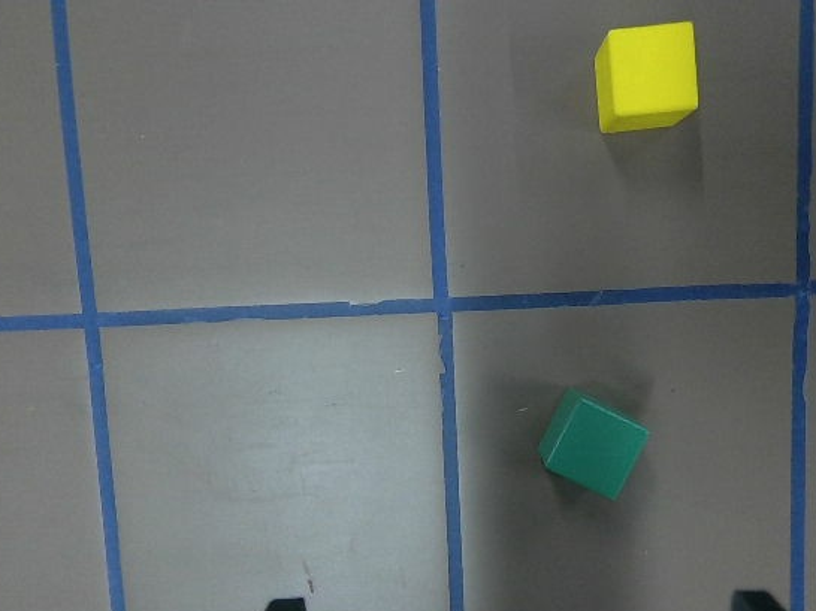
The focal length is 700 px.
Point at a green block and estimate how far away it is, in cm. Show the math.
Pixel: (594, 442)
Edge pixels: (572, 481), (611, 407)
Apparent span = √((611 - 572)² + (481 - 407)²) = 84 px
Physical span ≈ 5.5 cm
Distance = focal length × physical span / apparent span = 700 × 5.5 / 84 = 45.8 cm
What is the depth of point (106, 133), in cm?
45.9
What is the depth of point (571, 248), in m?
0.470
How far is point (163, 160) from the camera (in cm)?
46.2
